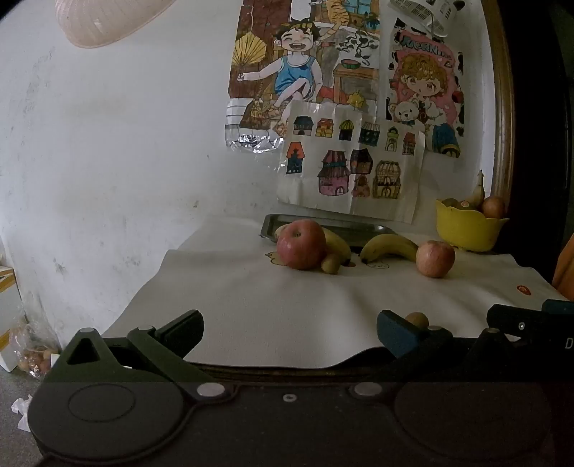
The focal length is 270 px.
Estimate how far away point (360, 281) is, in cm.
36.0
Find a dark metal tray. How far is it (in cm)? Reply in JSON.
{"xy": [355, 234], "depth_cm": 61.8}
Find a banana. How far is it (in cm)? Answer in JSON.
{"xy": [385, 244], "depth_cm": 44.8}
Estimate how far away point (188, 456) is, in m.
0.04
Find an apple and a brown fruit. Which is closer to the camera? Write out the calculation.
Apple: at (301, 245), depth ≈ 35.5 cm
Brown fruit: at (493, 206), depth ≈ 48.3 cm
Depths: 35.5 < 48.3
Closer: apple
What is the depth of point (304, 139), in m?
0.61
